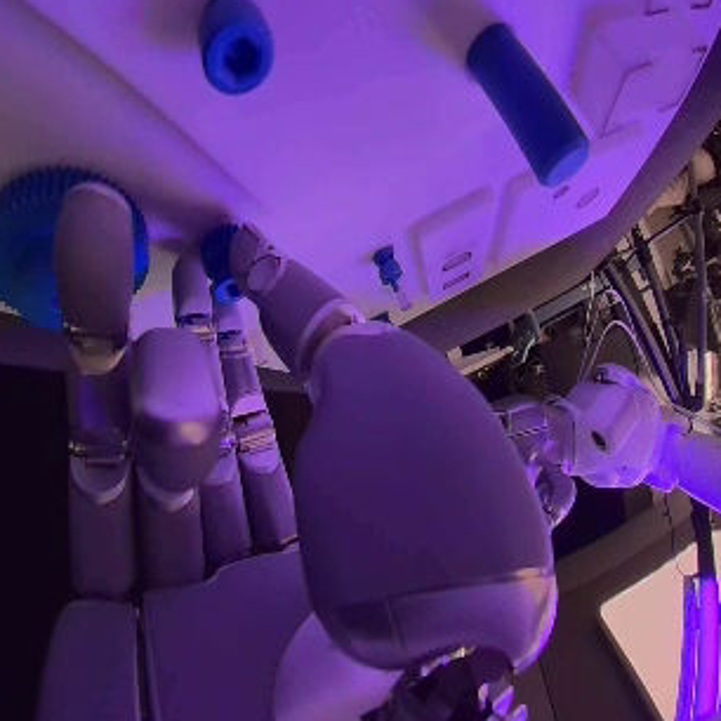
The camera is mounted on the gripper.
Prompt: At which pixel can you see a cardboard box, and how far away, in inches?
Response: not visible

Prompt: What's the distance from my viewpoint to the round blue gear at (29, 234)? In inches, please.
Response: 2.1

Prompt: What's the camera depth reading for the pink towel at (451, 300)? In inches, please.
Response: can't see any pink towel

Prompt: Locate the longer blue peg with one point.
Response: (526, 104)

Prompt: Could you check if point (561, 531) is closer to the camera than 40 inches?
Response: nope

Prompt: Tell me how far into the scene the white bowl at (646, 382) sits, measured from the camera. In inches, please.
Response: white bowl not found

